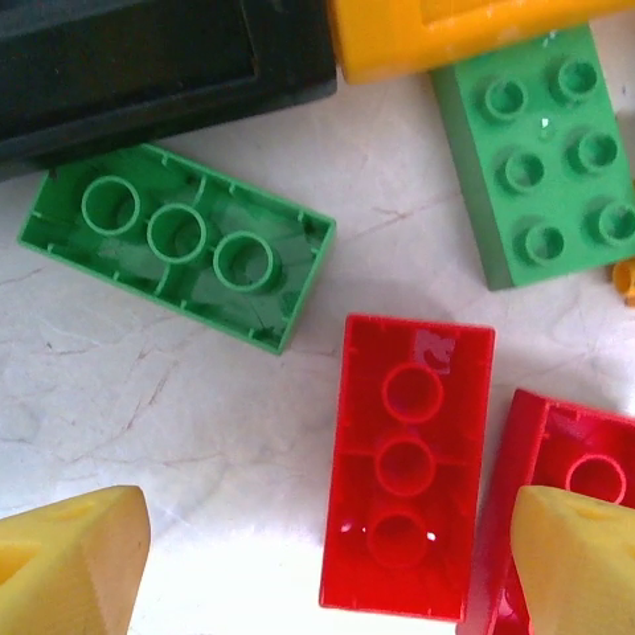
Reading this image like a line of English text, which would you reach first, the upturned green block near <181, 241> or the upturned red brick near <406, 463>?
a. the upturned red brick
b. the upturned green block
b

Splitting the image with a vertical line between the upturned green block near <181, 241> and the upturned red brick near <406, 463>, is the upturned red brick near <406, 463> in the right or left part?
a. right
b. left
a

